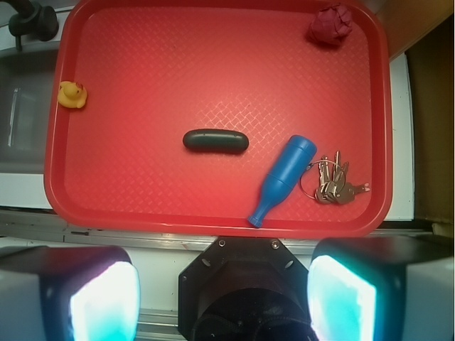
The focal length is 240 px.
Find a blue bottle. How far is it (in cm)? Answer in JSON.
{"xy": [281, 180], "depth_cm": 24.9}
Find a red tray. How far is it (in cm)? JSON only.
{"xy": [213, 42], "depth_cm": 29.1}
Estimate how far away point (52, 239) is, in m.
0.296
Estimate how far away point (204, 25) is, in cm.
29.2
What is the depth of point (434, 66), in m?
0.243
